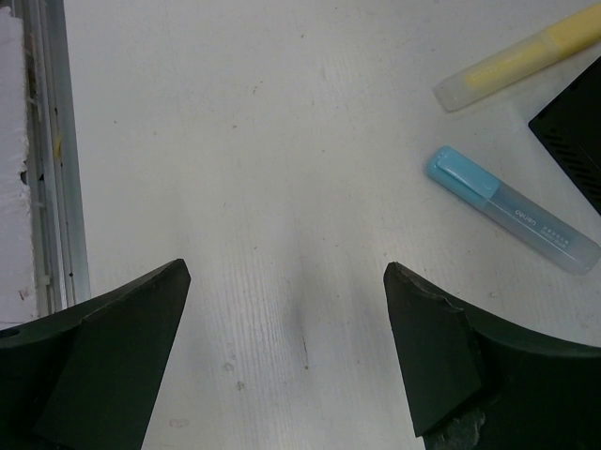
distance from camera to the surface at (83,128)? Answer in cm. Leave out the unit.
30

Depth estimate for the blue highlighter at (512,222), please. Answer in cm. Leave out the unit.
23

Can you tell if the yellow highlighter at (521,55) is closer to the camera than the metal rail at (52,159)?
Yes

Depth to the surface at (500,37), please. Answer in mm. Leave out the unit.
263

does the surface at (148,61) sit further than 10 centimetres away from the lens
Yes

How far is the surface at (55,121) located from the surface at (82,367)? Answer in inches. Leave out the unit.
13

